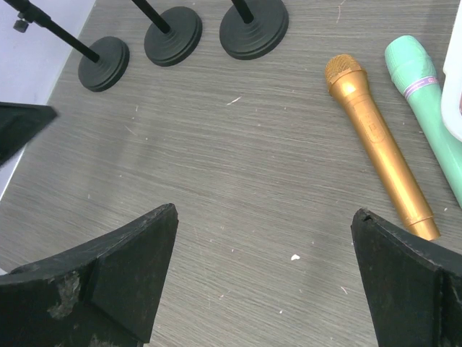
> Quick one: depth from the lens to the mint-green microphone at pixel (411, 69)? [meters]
The depth is 0.34 metres.
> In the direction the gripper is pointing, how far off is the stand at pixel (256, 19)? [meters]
0.40 metres forward.
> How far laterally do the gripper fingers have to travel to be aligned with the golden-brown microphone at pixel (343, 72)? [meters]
0.09 metres to the right.
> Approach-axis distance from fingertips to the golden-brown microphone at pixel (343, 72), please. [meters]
The golden-brown microphone at pixel (343, 72) is 0.24 metres ahead.
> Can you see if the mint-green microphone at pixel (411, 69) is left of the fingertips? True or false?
false
